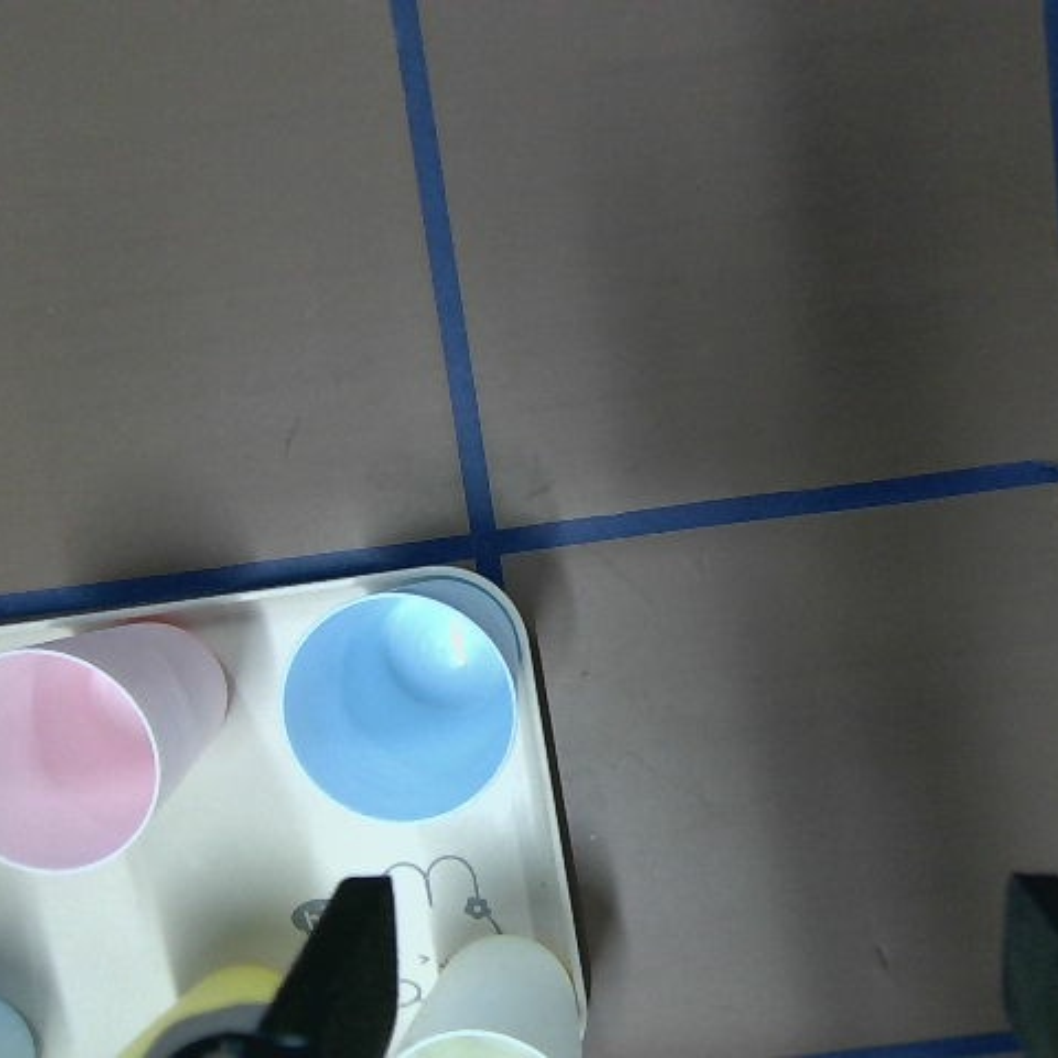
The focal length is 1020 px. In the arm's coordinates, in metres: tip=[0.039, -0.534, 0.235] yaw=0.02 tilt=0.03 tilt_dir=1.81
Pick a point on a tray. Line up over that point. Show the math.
Tray: at (236, 865)
Going straight down, the gripper lands at: (671, 623)
Error right in the image ≈ -0.182 m
Error up in the image ≈ -0.098 m
Image right, in the arm's axes = (cos(yaw), sin(yaw)) = (cos(0.02), sin(0.02)) = (1.000, 0.020)
Image up, in the arm's axes = (-sin(yaw), cos(yaw)) = (-0.020, 1.000)
Move = error right × image right + error up × image up = -0.182 × (1.000, 0.020) + (-0.098) × (-0.020, 1.000) = (-0.180, -0.102) m
Target = tip + move = (0.039, -0.534) + (-0.180, -0.102) = (-0.141, -0.636) m
Length of the move = √((-0.180)² + (-0.102)²) = 0.207 m
Lined up before the move (within 0.02 m)? 0.207 ≥ 0.02, so no
